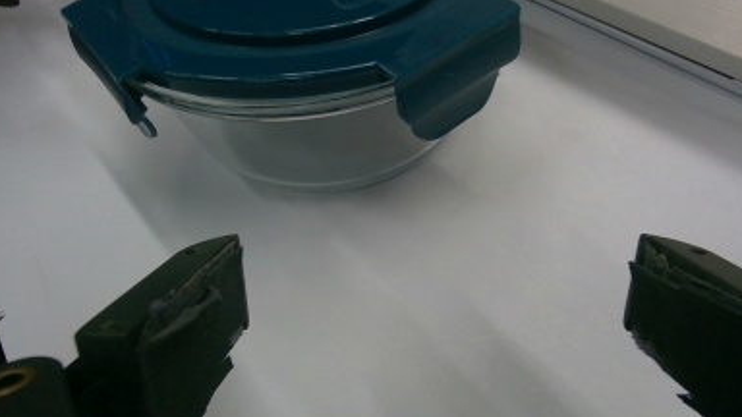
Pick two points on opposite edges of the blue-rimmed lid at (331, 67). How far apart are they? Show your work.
Actual size ~ 12.4 cm
Endpoints: (91, 67), (499, 67)
Apparent size = 499 - 91 = 408 px
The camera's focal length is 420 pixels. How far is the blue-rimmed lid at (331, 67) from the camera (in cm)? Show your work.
Depth = focal length * actual size / apparent size = 420 * 12.4 / 408 = 12.8 cm
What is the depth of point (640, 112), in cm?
19.5
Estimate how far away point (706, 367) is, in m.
0.07
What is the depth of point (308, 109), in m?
0.12
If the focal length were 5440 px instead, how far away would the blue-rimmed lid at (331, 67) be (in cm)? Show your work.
Depth = focal length * actual size / apparent size = 5440 * 12.4 / 408 = 165.3 cm
